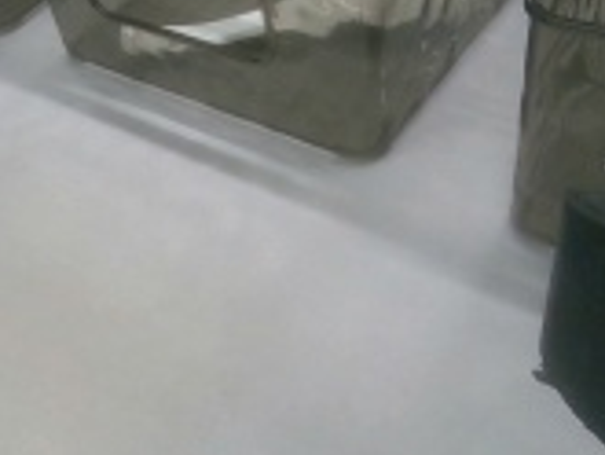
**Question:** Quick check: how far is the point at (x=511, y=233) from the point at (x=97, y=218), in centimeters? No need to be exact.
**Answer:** Close to 13 cm.

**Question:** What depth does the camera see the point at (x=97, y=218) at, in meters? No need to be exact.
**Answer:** 0.26 m, roughly.

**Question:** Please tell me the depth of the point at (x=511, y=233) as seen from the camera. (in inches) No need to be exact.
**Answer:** It's roughly 10 in from the lens.

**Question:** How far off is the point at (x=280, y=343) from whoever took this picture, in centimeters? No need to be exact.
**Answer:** The depth is 23 cm.

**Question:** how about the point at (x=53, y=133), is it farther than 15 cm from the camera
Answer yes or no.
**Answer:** yes

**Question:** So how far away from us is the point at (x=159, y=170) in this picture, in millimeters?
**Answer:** I'd say 276 mm.

